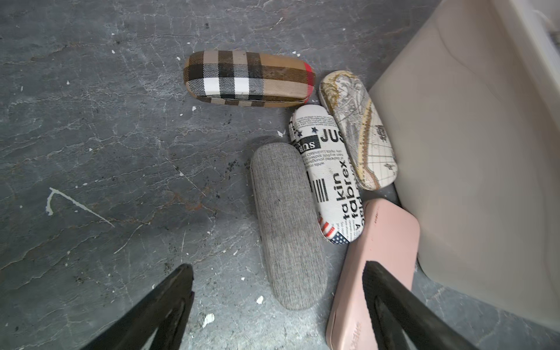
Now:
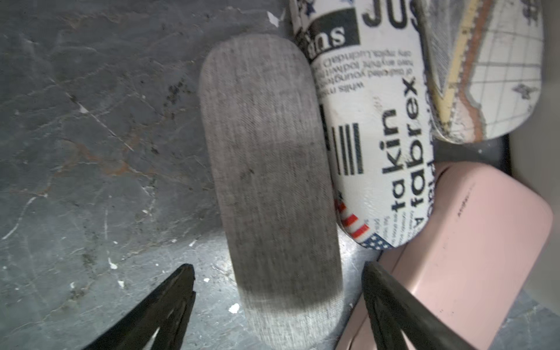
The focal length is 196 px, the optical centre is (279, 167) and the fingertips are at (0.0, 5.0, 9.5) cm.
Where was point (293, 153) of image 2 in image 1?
[297, 192]
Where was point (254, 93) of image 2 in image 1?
[279, 166]
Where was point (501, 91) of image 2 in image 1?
[380, 166]
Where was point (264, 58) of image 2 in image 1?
[283, 152]
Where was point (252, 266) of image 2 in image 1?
[280, 250]
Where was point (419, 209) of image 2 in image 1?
[356, 219]
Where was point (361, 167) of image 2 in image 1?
[327, 198]
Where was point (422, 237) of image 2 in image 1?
[362, 236]
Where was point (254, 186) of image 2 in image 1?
[280, 207]
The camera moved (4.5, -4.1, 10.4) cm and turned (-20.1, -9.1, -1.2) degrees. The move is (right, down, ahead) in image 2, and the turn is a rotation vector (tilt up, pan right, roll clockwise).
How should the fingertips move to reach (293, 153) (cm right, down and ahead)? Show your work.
In image 1: (297, 192)
Lens distortion: small
Without the rotation = (297, 192) rotated by (20.1, 9.1, 1.2) degrees = (330, 123)
Disparity in x = 330 - 293 = 37 px
Pixels from centre = 330 - 279 = 51 px
Depth = (focal length · move right - pixels from centre · move ahead) / disparity = (196 · 4.5 - 51 · 10.4) / 37 = (882 - 530.4) / 37 = 351.6 / 37 = 9.5 cm
Right of the camera = (x - centre x) · depth / focal length = (293 - 279) · 9.5 / 196 = 0.7 cm
Down from the camera = (y - centre y) · depth / focal length = (153 - 167) · 9.5 / 196 = -0.7 cm
Offset = (right, down, depth) - fingertips = (0.7, -0.7, 9.5) - (0.0, 5.0, 9.5) = (0.7, -5.7, 0.0) cm
If I closed now, would that point be between the fingertips? no
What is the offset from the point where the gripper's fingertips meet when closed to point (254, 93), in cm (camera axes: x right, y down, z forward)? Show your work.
In image 1: (279, 166)
Lens distortion: small
Without the rotation = (279, 166) rotated by (20.1, 9.1, 1.2) degrees = (313, 94)
Disparity in x = 313 - 254 = 59 px
Pixels from centre = 313 - 279 = 34 px
Depth = (focal length · move right - pixels from centre · move ahead) / disparity = (196 · 4.5 - 34 · 10.4) / 59 = (882 - 353.6) / 59 = 528.4 / 59 = 9.0 cm
Right of the camera ≈ -1.1 cm
Down from the camera ≈ -3.2 cm
Offset = (right, down, depth) - fingertips = (-1.1, -3.2, 9.0) - (0.0, 5.0, 9.5) = (-1.1, -8.2, -0.5) cm
If I closed now, would that point be between the fingertips? no
